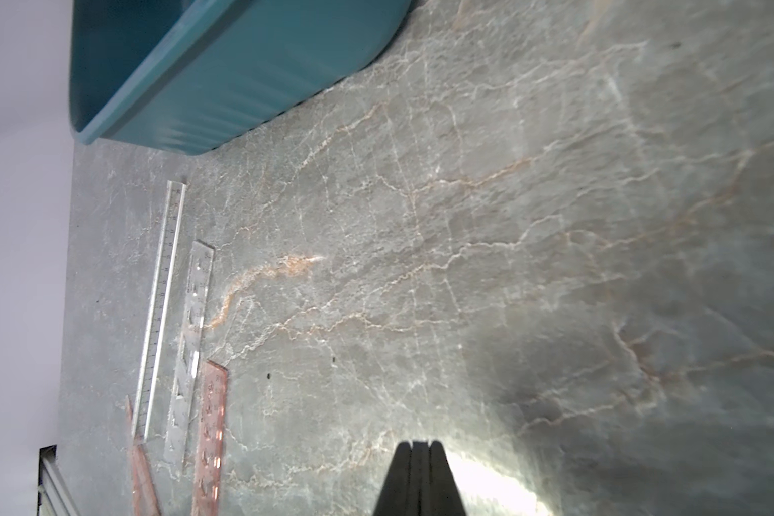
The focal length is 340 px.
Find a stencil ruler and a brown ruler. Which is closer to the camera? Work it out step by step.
Stencil ruler: pixel (176, 188), depth ~ 27.2 cm
Brown ruler: pixel (213, 375), depth ~ 22.3 cm
Comparison: 22.3 < 27.2
Closer to the camera: brown ruler
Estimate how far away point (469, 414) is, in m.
0.12
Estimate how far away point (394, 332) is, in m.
0.14
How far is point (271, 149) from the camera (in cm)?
19.7
